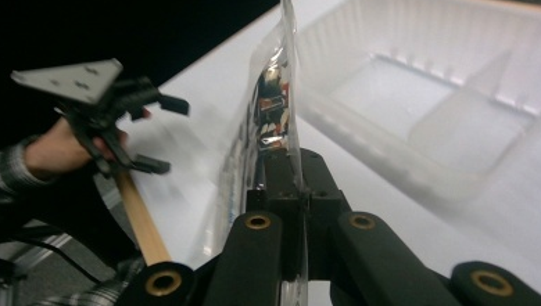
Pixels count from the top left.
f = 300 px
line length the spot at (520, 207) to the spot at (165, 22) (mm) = 1070
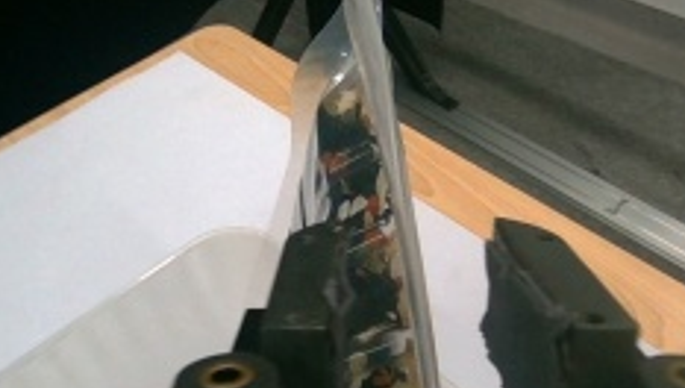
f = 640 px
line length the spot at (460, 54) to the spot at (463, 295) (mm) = 1335
